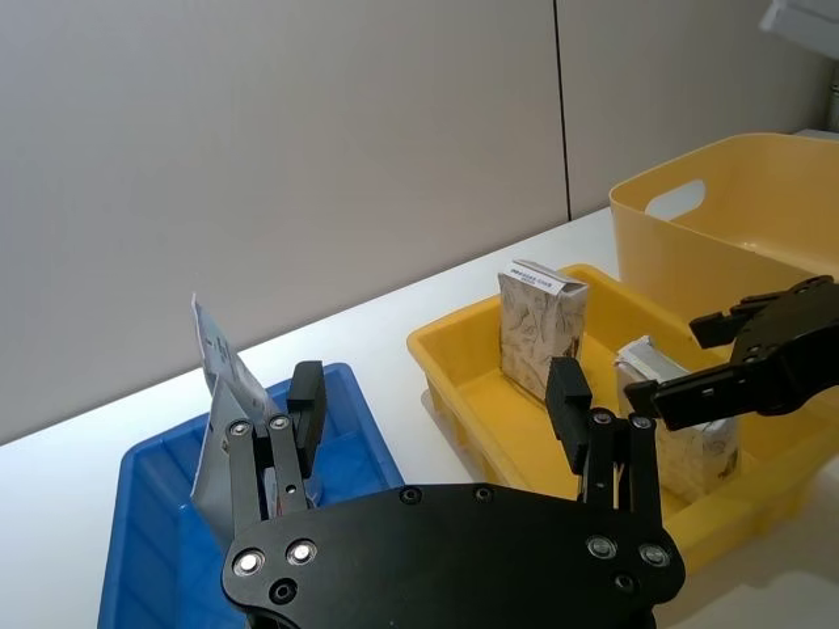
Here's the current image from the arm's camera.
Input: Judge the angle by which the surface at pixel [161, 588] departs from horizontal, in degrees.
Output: 84°
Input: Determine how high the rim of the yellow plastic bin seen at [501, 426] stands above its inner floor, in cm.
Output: 7.3 centimeters
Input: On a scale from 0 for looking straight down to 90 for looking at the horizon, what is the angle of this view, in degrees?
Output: 57°
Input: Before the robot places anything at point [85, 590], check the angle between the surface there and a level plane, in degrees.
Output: 0°
